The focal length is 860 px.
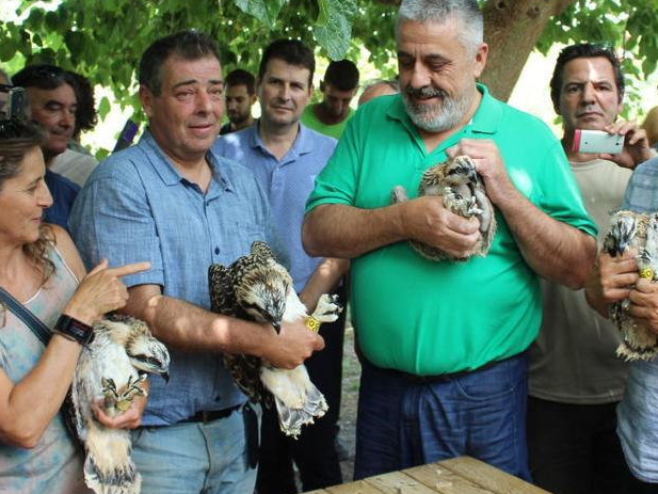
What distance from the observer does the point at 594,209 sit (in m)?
3.68

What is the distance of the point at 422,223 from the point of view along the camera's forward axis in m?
2.81

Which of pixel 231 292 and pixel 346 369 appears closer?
pixel 231 292

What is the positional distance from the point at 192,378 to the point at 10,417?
74cm

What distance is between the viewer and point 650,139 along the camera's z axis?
652 cm

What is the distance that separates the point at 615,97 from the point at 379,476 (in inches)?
88.9

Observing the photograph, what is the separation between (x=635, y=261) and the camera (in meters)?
2.61

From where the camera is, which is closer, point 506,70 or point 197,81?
point 197,81

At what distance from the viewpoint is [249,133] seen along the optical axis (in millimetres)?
5123

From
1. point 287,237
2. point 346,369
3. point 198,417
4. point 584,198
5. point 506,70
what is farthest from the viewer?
point 346,369

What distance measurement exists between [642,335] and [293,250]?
2300mm

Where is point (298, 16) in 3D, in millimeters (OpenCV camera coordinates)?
(-258, -1927, 7176)

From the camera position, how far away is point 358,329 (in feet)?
10.7

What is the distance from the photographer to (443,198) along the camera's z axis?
281 centimetres

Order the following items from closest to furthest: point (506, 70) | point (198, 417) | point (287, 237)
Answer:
1. point (198, 417)
2. point (287, 237)
3. point (506, 70)

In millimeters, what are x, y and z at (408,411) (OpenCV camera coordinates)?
(291, 597, 3108)

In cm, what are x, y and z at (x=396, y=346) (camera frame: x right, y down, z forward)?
(24, 36, 308)

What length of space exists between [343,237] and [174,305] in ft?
2.15

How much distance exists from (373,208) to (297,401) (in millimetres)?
770

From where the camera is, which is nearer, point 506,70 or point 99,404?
point 99,404

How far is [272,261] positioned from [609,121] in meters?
1.99

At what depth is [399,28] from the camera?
3.11 metres

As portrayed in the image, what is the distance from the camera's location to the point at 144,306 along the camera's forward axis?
2.90 m
